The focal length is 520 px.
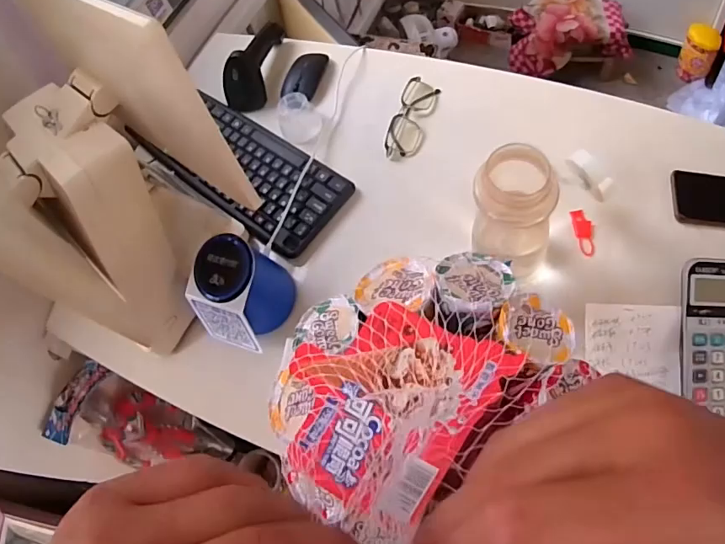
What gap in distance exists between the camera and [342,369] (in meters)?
0.28

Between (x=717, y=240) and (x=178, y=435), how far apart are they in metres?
1.19

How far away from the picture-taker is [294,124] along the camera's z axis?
724 millimetres

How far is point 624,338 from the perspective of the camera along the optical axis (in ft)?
1.71

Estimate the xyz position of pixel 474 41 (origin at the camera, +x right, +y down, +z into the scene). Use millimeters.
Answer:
(449, -965, 1988)

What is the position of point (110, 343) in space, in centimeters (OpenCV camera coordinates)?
(-33.6, 9.7, 62.7)

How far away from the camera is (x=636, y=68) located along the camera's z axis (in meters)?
1.94

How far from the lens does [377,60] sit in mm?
780

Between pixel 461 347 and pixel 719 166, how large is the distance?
56.0cm

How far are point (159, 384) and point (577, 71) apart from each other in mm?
1926

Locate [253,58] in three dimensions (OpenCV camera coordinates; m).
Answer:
(-0.178, -0.327, 0.751)

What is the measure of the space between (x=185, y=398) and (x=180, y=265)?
175 mm

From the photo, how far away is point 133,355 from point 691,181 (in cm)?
77.0

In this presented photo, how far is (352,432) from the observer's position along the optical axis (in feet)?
0.86

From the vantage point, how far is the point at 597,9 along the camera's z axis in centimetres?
165.3

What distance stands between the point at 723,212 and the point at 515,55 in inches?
57.04

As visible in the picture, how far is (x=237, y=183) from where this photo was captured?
1.530 feet

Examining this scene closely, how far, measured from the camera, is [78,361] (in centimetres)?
86.8
